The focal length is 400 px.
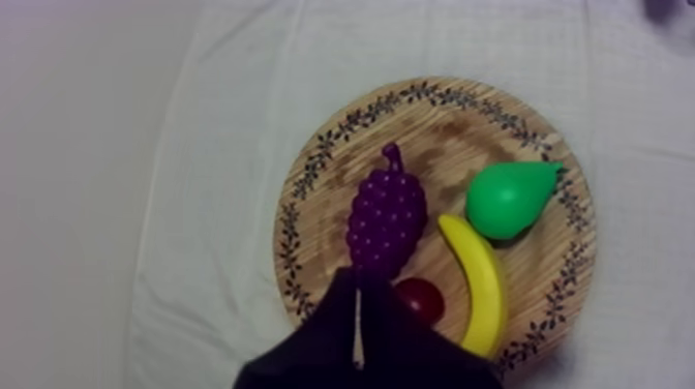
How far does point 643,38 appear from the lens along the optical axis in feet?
1.050

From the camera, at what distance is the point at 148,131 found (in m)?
0.543

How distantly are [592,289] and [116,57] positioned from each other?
640 millimetres

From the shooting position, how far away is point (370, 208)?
0.356 metres

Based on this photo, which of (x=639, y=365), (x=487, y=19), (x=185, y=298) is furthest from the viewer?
(x=185, y=298)

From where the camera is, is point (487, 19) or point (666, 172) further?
point (487, 19)

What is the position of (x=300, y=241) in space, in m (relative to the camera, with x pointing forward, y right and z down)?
(0.429, -0.050, 0.048)

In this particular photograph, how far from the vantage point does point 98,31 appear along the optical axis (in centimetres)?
43.6

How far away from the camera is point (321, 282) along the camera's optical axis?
1.357ft

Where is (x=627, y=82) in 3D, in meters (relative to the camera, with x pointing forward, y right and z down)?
(0.324, 0.288, -0.118)

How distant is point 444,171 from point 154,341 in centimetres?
45.6

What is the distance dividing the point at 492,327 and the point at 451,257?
0.276 ft

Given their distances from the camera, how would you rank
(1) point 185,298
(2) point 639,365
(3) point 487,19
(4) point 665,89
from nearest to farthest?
(2) point 639,365
(4) point 665,89
(3) point 487,19
(1) point 185,298

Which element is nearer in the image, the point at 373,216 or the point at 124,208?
the point at 373,216

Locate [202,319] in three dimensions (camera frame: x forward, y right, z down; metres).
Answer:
(0.476, -0.187, 0.157)

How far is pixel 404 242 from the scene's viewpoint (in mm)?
349

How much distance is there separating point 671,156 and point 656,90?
0.072 m

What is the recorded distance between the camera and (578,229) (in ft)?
1.046

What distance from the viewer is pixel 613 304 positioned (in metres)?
0.301

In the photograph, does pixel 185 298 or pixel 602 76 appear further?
pixel 185 298

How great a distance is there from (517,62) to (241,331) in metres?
0.437

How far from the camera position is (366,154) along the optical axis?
0.421 metres

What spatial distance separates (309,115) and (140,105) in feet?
0.888
